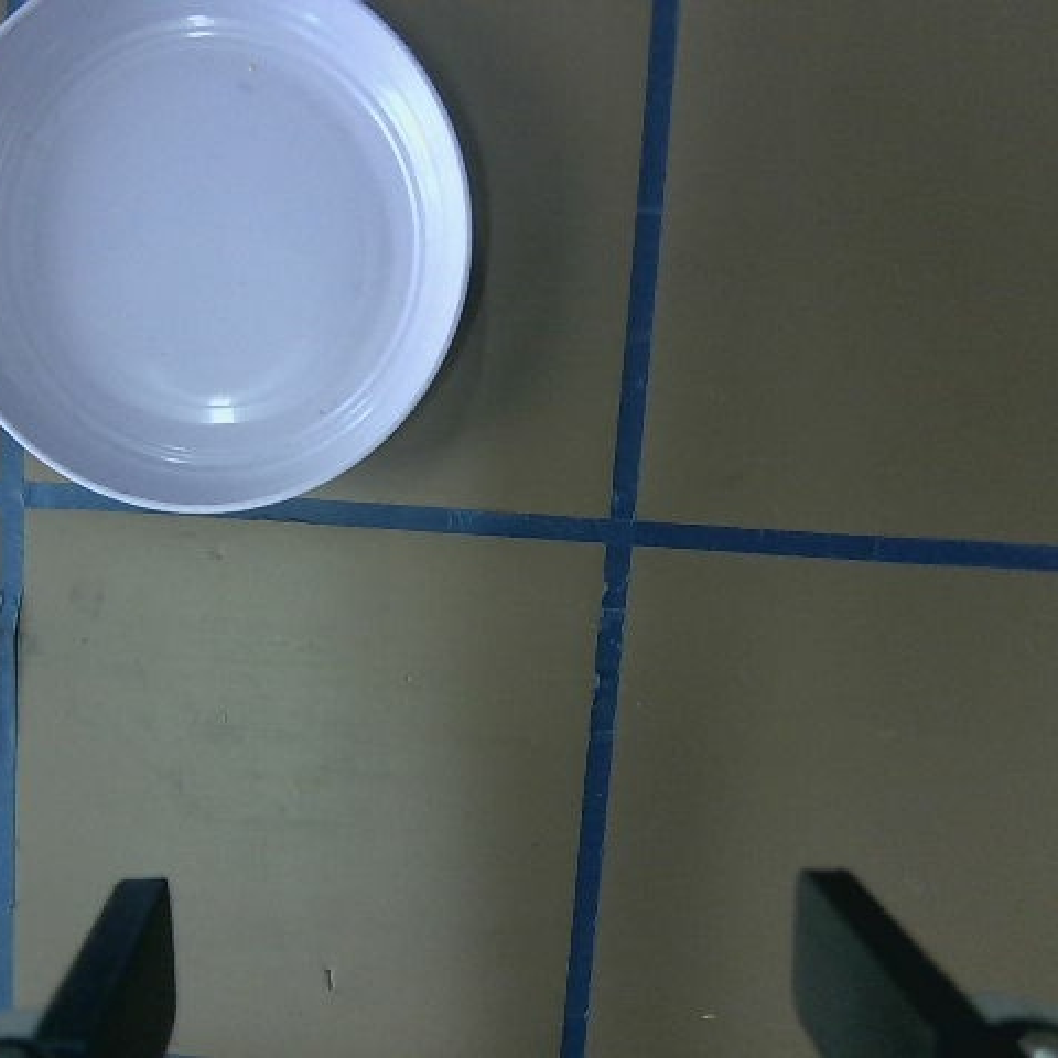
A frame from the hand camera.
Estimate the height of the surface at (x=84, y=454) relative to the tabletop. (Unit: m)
0.017 metres
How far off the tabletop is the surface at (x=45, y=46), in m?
0.017 metres
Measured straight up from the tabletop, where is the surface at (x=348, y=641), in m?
0.000 metres
